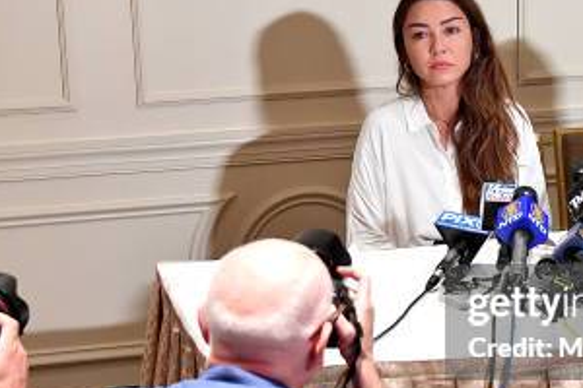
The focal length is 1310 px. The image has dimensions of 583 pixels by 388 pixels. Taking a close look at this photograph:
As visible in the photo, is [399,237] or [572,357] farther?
[399,237]

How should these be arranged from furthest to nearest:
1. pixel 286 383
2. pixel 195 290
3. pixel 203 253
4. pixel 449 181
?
pixel 203 253 > pixel 449 181 > pixel 195 290 > pixel 286 383

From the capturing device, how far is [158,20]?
359 centimetres

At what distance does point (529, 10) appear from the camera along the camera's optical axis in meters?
3.81

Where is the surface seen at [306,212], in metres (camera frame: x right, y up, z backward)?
(0.04, -0.05, -3.80)

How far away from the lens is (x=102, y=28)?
3.56 metres

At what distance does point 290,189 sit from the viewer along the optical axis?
376 cm

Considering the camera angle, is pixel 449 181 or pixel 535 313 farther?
pixel 449 181

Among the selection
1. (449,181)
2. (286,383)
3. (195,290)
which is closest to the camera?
(286,383)

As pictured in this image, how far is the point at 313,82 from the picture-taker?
3.72 meters

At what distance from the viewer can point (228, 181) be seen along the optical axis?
372cm

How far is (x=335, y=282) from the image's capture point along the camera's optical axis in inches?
77.3

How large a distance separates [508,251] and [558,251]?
101 millimetres

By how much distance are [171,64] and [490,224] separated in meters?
1.49

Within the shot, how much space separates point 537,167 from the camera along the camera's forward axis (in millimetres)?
3242

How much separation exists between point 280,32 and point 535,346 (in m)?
1.78

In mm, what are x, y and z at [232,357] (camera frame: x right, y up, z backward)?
(-74, -206, -1643)

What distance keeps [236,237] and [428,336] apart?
1.65 metres

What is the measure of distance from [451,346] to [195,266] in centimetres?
75

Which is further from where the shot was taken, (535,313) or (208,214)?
(208,214)

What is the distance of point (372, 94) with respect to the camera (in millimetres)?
3745

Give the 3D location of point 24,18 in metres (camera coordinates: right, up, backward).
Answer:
(-0.71, 0.47, -3.50)

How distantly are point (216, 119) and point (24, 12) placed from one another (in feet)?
1.96
